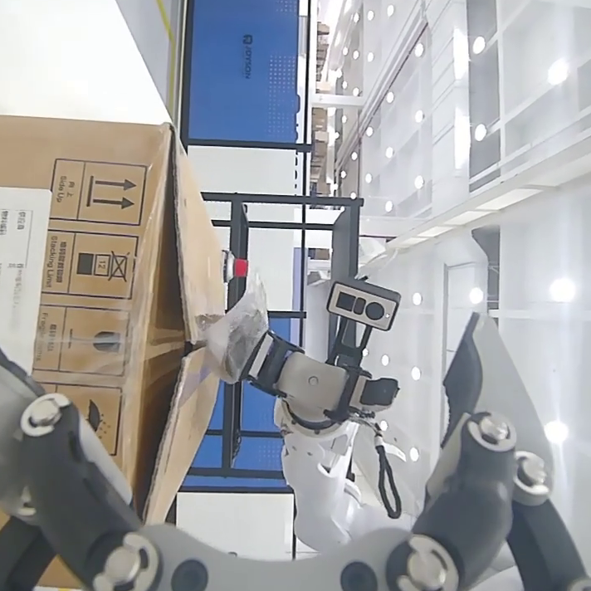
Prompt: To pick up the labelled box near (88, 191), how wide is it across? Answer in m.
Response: 0.030 metres.

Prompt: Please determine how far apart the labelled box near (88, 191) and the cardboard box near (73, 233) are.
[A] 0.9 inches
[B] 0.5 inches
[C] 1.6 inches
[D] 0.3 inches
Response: A

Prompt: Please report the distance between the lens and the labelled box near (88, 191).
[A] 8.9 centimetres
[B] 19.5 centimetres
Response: B

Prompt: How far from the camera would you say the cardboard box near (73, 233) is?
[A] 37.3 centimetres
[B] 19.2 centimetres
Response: B

